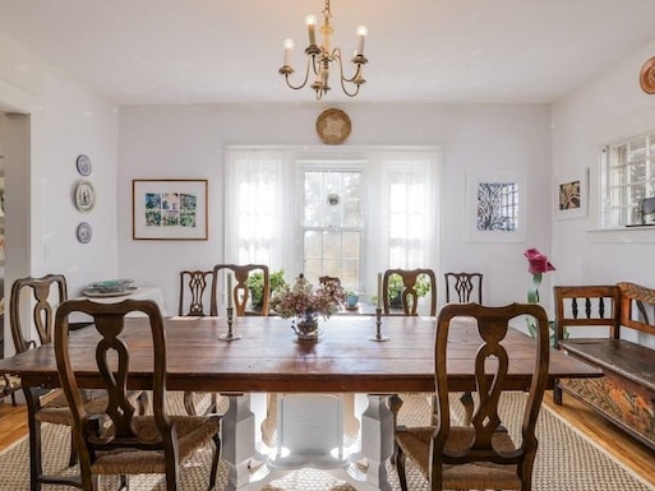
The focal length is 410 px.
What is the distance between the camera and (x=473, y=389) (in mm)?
1486

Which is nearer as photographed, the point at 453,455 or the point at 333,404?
the point at 453,455

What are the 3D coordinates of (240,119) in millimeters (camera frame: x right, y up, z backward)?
(-899, 1307, -4304)

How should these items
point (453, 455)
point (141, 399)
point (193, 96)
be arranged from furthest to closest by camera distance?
point (193, 96) → point (141, 399) → point (453, 455)

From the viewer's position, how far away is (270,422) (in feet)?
9.44

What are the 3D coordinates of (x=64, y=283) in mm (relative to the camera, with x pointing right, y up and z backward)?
(-1452, -213, -2278)

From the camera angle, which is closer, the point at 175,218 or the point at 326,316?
the point at 326,316

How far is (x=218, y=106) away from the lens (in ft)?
14.1

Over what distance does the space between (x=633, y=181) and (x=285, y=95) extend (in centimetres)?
308

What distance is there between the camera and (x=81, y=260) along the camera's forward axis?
3746 millimetres

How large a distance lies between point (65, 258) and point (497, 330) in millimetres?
3568

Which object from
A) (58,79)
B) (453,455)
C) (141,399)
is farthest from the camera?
(58,79)

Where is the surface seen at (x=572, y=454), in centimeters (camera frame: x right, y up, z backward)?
(144, -123, -238)

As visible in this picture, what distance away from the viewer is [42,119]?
10.7ft

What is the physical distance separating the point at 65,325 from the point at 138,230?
3.21 meters

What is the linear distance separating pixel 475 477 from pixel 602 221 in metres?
3.01

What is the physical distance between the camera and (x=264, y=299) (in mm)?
2990

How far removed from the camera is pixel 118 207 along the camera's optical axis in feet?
14.2

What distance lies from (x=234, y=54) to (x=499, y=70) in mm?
2117

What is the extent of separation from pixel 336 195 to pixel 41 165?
2.58m

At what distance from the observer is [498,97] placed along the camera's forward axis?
4025mm

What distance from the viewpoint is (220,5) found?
246 centimetres
